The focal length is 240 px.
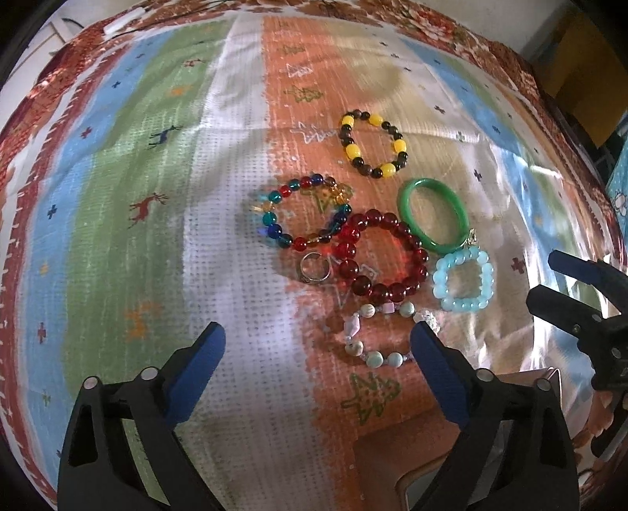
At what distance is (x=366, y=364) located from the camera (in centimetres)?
14.2

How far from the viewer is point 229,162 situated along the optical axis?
169 millimetres

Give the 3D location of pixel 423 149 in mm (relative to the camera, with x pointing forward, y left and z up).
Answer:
(217, -110, 115)

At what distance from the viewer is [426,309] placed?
6.33 inches

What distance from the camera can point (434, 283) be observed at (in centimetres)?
17.0

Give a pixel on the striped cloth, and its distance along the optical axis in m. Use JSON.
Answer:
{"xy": [118, 196], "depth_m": 0.141}

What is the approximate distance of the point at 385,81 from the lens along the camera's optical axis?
0.833 feet

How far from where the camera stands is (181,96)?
0.187 metres

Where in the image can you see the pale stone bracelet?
(376, 334)

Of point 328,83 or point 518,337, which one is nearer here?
point 518,337

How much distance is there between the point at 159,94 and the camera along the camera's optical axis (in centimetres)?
18.4

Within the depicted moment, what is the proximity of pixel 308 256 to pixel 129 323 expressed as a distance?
0.130m

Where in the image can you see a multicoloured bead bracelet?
(302, 214)

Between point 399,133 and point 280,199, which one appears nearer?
point 280,199

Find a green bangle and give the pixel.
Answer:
[431, 214]

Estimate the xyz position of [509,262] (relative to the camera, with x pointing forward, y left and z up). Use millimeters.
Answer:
(192, -198, -3)

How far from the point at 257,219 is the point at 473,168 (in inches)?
9.74

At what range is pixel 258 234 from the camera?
0.155 m

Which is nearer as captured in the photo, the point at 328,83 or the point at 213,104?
the point at 213,104

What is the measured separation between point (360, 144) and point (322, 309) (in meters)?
0.154

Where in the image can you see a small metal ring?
(314, 267)

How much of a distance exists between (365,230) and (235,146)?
12.6 centimetres

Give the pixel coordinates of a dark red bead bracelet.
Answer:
(382, 255)
